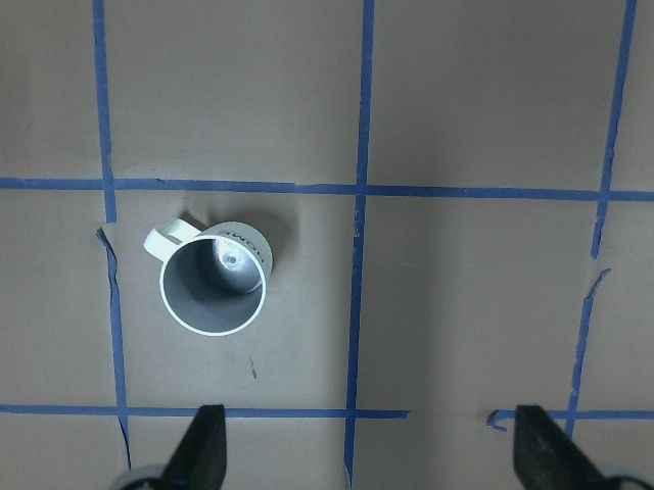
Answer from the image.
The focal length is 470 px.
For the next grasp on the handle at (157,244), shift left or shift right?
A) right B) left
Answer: B
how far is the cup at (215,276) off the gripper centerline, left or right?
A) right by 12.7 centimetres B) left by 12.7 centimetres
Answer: B
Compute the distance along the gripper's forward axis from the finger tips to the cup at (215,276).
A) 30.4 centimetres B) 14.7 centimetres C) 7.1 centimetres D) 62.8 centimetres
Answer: A
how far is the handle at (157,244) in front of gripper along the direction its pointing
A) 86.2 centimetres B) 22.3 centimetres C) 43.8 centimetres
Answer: B
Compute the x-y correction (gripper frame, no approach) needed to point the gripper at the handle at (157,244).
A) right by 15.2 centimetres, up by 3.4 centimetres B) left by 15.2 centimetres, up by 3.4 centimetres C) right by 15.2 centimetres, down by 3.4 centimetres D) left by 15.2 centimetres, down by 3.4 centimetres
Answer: B
